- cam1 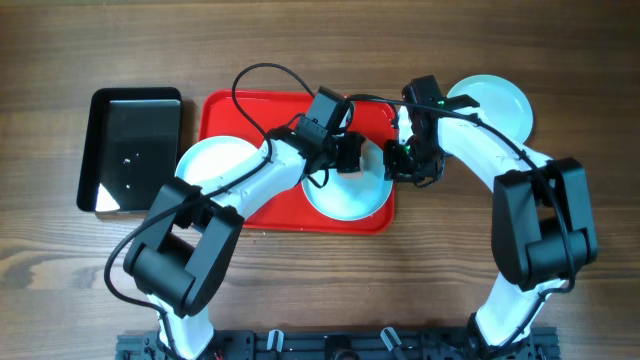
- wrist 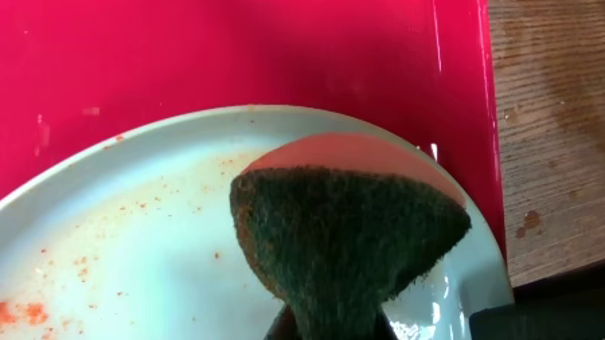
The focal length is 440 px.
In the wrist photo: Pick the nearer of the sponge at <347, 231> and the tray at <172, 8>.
sponge
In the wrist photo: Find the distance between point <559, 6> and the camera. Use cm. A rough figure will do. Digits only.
18
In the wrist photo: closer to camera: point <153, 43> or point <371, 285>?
point <371, 285>
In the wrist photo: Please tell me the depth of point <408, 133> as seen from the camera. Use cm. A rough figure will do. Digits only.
16
